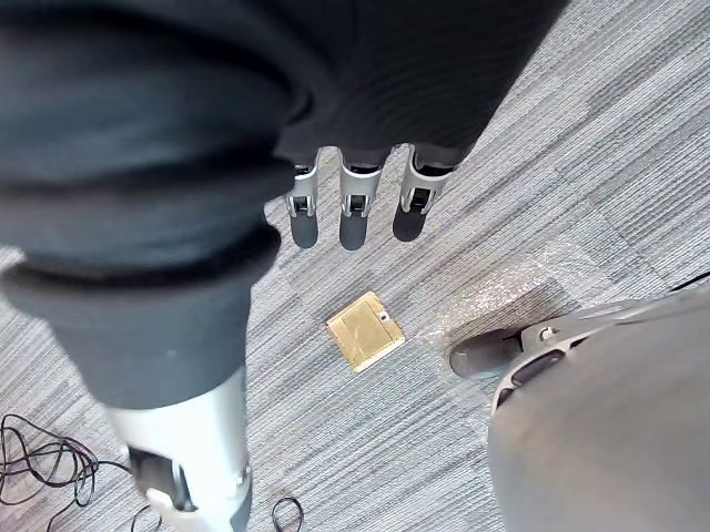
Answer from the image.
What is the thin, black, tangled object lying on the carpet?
It is a cable.

Quick one: the spot at 355,431 or the spot at 382,115, which is farther out from the camera? Tell me briefly.
The spot at 355,431 is further away.

Between the brass floor plate at 364,331 and the spot at 531,79, what's the distance? [inches] Tell me briefly.
The distance is about 20.8 inches.

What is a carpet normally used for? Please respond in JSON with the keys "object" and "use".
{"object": "carpet", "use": "covering a floor"}

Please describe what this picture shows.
The picture shows a close view of a robotic hand with grey and black fingers above a grey striped carpet, on which there are a square gold-coloured plate, a piece of clear plastic and some black cable.

